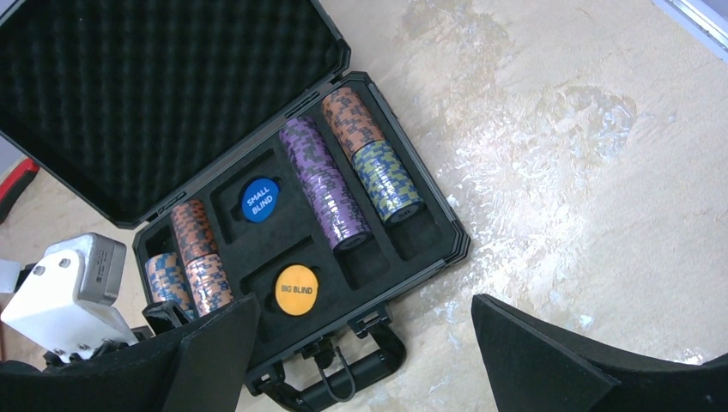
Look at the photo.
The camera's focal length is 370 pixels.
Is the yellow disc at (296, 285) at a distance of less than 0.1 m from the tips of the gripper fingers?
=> nope
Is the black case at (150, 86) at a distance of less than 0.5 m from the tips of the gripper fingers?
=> yep
